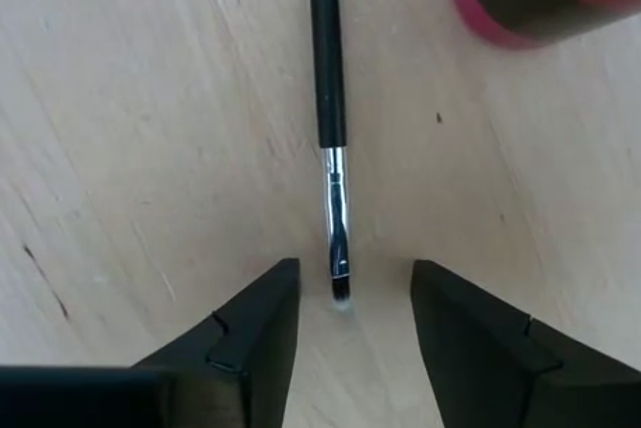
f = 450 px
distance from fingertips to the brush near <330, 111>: 43 mm
